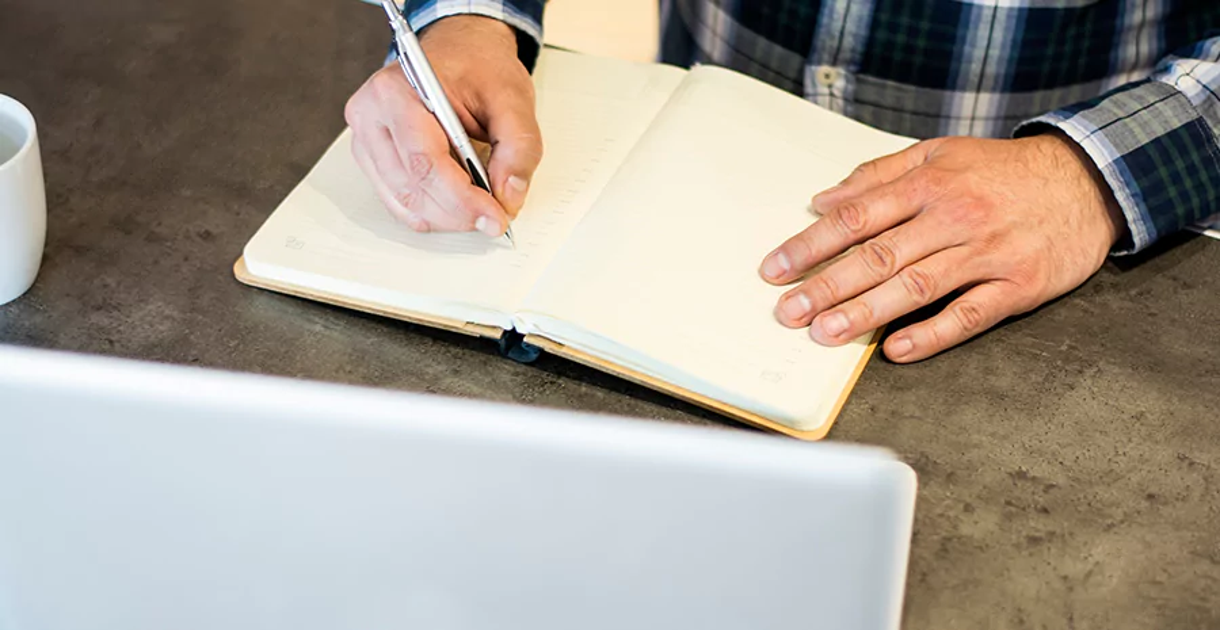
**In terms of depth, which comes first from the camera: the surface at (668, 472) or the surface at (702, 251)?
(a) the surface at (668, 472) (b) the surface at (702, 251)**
(a)

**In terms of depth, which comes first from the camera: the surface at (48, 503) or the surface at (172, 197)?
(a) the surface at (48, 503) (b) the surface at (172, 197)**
(a)

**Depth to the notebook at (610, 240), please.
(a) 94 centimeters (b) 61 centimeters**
(a)

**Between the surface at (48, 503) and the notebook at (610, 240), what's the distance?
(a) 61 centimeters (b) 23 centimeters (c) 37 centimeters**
(c)

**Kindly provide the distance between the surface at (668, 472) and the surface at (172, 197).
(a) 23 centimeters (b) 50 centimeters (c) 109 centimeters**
(b)

